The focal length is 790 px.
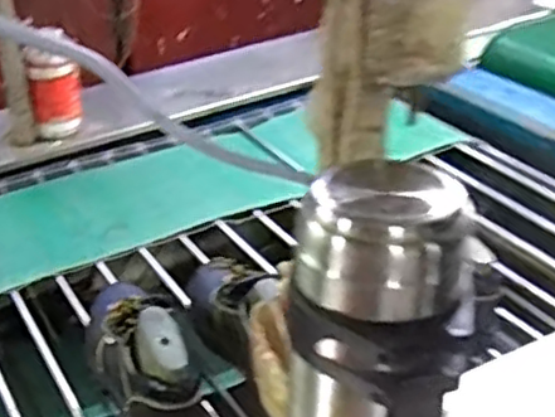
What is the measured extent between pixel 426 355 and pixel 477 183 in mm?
1156

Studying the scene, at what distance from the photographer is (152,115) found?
170.1cm

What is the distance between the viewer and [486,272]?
3.313ft

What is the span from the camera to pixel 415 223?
0.470 metres

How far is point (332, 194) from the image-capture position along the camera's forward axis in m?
0.500

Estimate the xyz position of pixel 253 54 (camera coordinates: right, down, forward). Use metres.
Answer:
(-0.067, -0.388, 2.060)

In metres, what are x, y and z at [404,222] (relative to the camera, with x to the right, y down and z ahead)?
(0.071, 0.009, 0.470)

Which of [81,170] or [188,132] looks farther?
[188,132]

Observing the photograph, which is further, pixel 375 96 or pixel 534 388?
pixel 534 388

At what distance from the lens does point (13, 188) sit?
1487 millimetres

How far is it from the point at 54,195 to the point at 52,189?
40mm

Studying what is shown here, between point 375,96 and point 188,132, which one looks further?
point 188,132

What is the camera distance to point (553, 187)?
5.103ft

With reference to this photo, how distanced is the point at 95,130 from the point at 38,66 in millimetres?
205

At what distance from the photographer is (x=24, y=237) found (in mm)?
1318

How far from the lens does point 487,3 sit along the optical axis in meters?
2.647

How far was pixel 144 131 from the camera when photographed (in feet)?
5.531

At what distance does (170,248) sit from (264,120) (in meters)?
0.451

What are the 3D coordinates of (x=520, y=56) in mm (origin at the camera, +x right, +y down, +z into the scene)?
(595, -376, 2142)

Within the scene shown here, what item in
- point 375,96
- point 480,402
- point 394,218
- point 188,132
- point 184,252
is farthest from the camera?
point 184,252

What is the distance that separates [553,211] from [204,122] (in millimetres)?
709

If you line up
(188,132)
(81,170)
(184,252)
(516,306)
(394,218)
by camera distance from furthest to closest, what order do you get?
(184,252), (188,132), (81,170), (516,306), (394,218)

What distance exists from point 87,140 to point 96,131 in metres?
0.037
